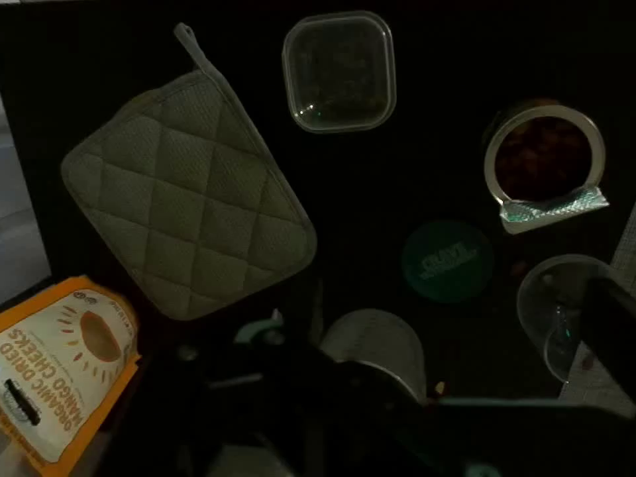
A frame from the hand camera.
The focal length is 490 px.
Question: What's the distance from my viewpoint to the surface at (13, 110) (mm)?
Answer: That's 506 millimeters.

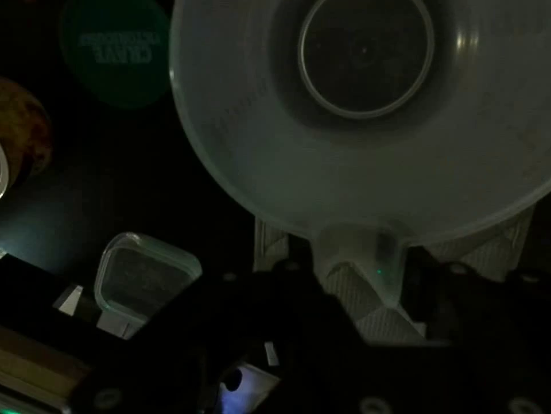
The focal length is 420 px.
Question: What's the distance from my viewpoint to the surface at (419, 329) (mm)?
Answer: That's 369 millimeters.

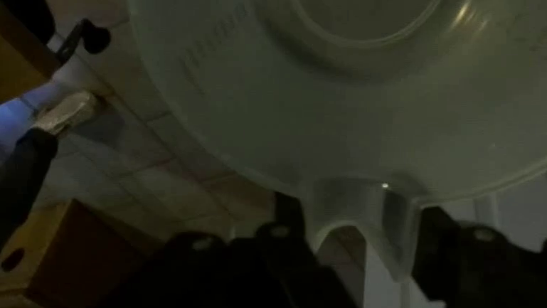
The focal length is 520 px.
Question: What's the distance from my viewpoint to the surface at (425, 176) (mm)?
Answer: That's 166 millimeters.

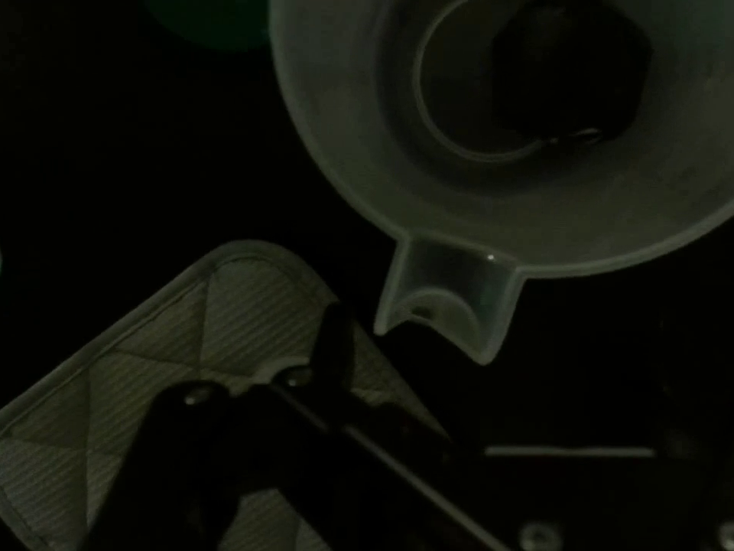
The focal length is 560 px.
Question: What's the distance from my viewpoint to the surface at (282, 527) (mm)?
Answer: That's 283 millimeters.

